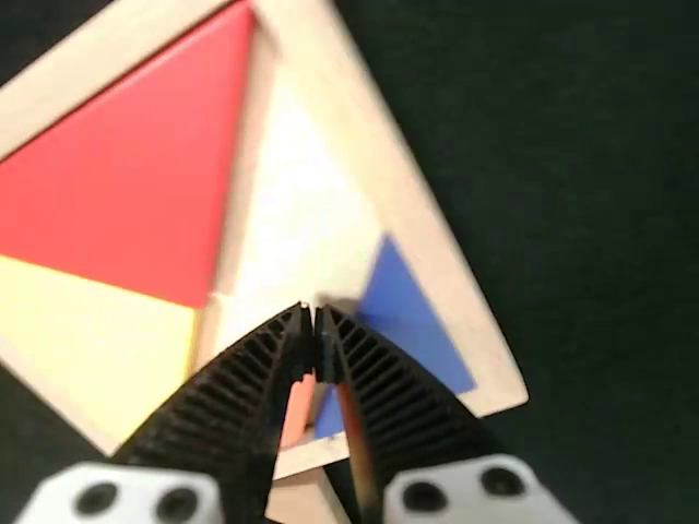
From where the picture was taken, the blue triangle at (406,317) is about 5.0 inches away.
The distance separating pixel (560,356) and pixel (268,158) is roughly 3.7 inches.
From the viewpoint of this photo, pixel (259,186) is 4.5 inches away.
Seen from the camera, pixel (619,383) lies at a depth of 5.4 inches.
